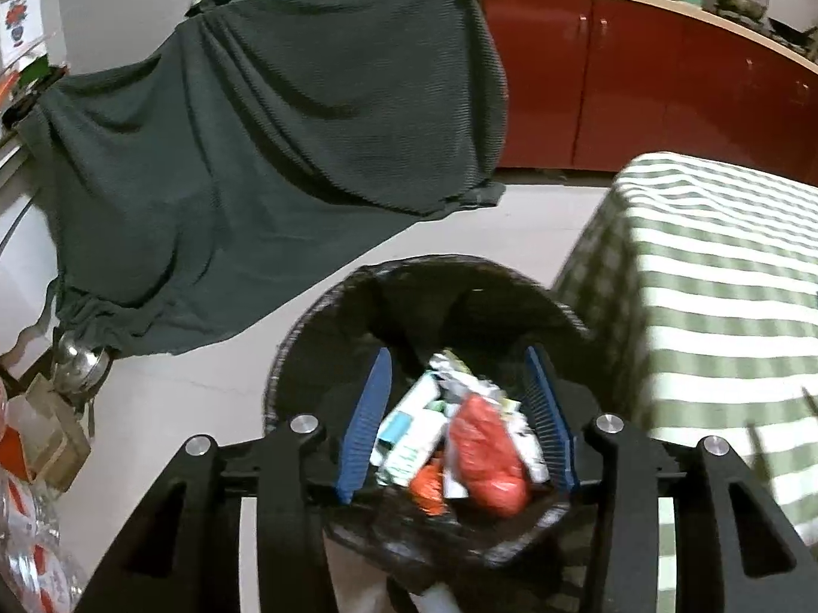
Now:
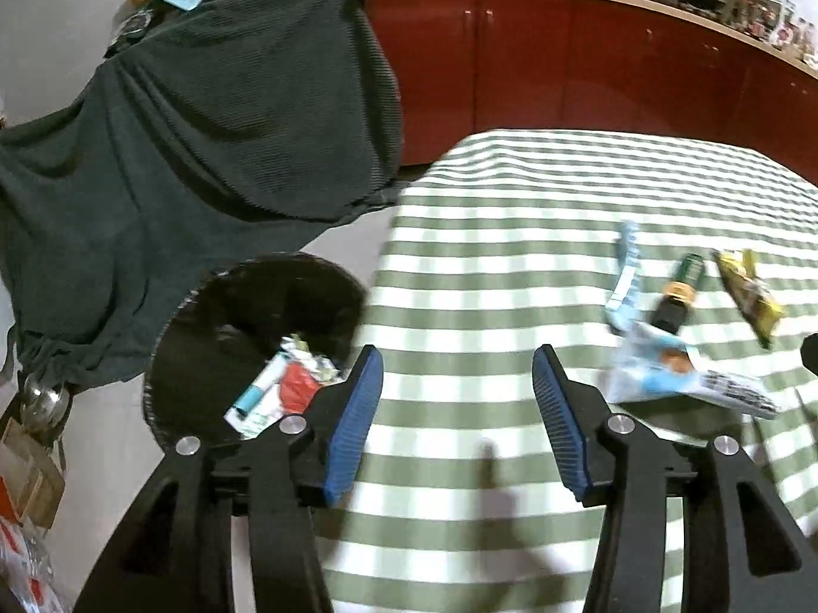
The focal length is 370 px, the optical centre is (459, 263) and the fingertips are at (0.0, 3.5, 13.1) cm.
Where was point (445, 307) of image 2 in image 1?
[720, 352]
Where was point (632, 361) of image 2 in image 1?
out of view
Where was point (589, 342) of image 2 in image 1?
out of view
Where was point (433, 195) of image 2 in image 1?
[663, 220]
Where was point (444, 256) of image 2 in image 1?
[703, 294]
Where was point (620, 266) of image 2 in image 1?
out of view
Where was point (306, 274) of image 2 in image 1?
[487, 285]
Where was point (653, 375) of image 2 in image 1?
out of view
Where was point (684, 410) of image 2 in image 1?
out of view
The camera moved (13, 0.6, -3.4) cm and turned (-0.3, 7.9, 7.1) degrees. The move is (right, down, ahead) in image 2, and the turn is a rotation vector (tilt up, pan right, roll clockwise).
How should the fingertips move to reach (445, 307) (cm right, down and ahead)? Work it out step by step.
Same point in image 1: (720, 352)
Lens distortion: too large to triangulate
Depth ≈ 20.8 cm
Right of the camera = (x - centre x) * depth / focal length = (445 - 459) * 20.8 / 370 = -0.8 cm
Down from the camera = (y - centre y) * depth / focal length = (307 - 263) * 20.8 / 370 = 2.5 cm
From the fingertips = (right, down, depth) - fingertips = (-0.8, 2.5, 20.8) - (0.0, 3.5, 13.1) = (-0.8, -1.0, 7.7) cm
Between the fingers? no
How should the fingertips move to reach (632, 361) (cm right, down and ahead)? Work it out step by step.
Same point in image 1: out of view, so can't triangulate
Depth ≈ 15.9 cm
Right of the camera ≈ 8.3 cm
Down from the camera ≈ 4.7 cm
From the fingertips = (right, down, depth) - fingertips = (8.3, 4.7, 15.9) - (0.0, 3.5, 13.1) = (8.3, 1.2, 2.8) cm
Between the fingers? no
